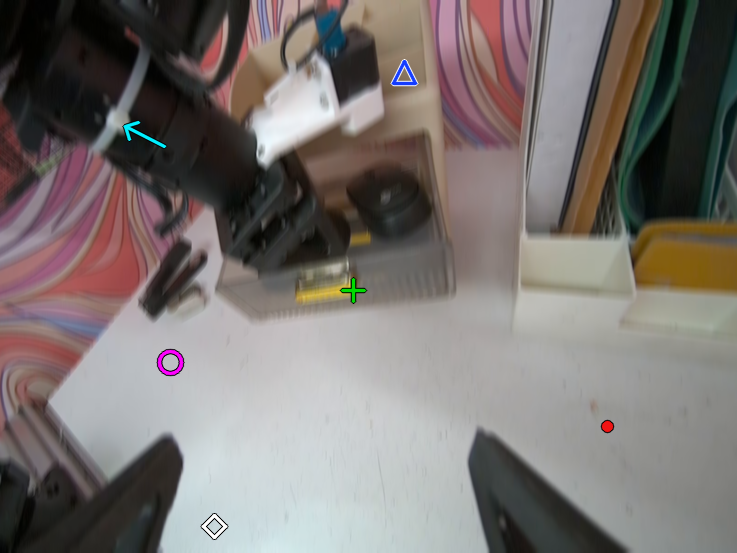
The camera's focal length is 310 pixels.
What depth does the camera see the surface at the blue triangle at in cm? 28.4 cm
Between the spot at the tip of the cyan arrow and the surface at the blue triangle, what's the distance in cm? 23.1 cm
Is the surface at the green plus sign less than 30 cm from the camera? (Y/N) Y
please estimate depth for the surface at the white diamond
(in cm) 34.3 cm
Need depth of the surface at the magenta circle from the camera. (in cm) 49.5 cm
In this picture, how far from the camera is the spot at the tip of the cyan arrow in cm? 14.2 cm
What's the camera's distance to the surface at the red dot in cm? 32.6 cm
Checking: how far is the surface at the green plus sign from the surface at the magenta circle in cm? 43.8 cm
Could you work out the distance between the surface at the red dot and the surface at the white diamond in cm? 43.0 cm
